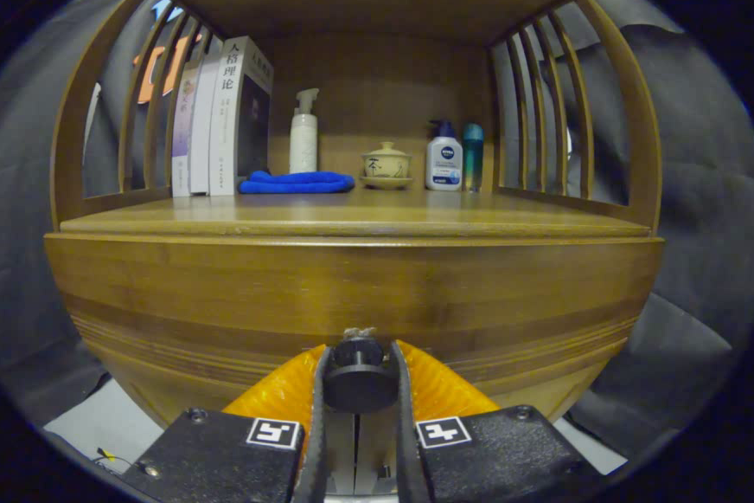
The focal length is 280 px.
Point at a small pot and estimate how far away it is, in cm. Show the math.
Position in the image: (386, 160)
Opposite edges: (363, 159), (410, 160)
Size in pixels = sqrt((410 - 363)**2 + (160 - 159)**2) = 47 px
True size ~ 7.0 cm
Distance from the camera = focal length * true size / size in pixels = 280 * 7.0 / 47 = 41.7 cm
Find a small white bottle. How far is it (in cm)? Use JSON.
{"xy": [305, 123], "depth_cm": 40.6}
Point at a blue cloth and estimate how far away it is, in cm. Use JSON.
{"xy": [305, 182], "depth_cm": 33.9}
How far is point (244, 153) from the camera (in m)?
0.346
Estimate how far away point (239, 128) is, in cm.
31.2
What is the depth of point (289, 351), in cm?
14.6
